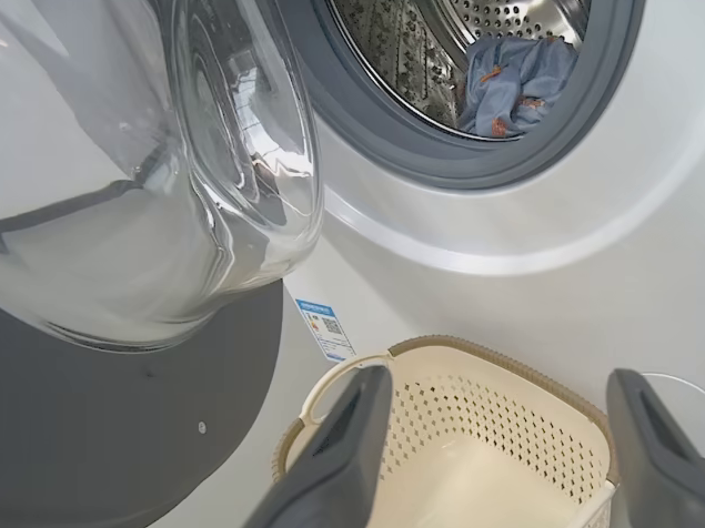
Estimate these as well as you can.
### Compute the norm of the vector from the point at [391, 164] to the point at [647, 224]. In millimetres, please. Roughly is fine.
238

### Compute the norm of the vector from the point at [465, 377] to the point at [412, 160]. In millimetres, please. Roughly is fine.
226

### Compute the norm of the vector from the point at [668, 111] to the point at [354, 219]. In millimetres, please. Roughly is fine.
323

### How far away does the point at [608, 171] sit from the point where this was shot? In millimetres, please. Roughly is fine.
369

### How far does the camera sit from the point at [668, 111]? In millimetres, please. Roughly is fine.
317

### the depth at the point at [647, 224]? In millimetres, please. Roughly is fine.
352

